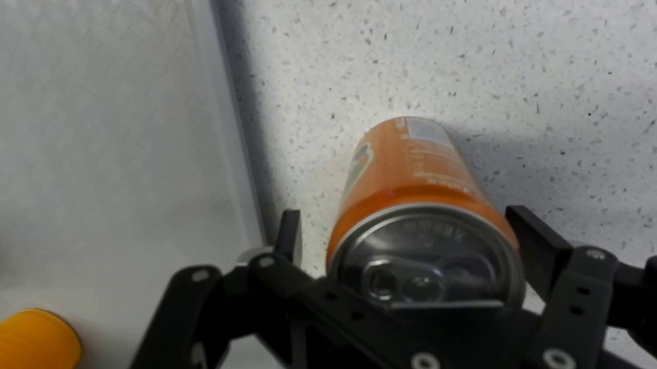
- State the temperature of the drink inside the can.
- I can't tell how warm or cold the drink is from the photo.
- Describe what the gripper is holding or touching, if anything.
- The gripper has an orange drink can between its black fingers.
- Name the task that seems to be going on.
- Picking up or placing an object
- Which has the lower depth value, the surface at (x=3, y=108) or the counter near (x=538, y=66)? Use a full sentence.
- Between the surface at (x=3, y=108) and the counter near (x=538, y=66), the one more in the foreground is the counter near (x=538, y=66).
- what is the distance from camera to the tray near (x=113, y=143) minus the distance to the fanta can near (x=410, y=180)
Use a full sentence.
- The tray near (x=113, y=143) is more remote from the camera than the fanta can near (x=410, y=180) by 10.3 centimetres.
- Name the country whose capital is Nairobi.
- Kenya
